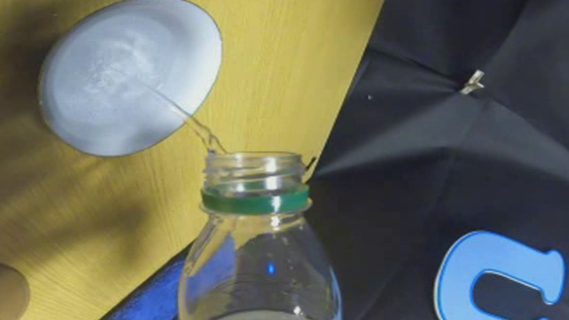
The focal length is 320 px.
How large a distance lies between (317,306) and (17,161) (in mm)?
175

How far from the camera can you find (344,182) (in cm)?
62.7

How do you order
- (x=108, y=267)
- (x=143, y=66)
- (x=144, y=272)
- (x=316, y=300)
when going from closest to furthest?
(x=316, y=300) < (x=143, y=66) < (x=108, y=267) < (x=144, y=272)

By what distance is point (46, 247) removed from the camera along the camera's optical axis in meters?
0.168

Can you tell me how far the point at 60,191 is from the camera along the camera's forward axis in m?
0.164

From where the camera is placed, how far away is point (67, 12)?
0.113 metres

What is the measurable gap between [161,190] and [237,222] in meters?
0.206

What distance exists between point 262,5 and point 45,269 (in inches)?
12.12

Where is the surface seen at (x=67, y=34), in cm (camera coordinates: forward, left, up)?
(8.3, 7.5, 5.6)

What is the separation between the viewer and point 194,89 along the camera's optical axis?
14.9 centimetres

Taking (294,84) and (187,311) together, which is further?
(294,84)

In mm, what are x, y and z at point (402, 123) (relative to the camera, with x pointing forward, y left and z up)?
(650, -259, 100)

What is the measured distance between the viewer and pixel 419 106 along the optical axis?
657 mm

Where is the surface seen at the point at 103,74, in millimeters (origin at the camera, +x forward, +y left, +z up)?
(105, 70, 42)

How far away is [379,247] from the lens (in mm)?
521

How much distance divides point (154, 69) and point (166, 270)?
0.307 metres

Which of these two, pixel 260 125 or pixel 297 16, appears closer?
pixel 297 16

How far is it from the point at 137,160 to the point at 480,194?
22.26 inches

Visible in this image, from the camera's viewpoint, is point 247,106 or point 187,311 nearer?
point 187,311

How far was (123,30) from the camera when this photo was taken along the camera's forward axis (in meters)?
0.101

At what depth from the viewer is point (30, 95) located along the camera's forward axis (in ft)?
0.390

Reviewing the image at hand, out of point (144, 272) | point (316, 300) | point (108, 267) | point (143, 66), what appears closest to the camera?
point (316, 300)

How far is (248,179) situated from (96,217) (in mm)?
185
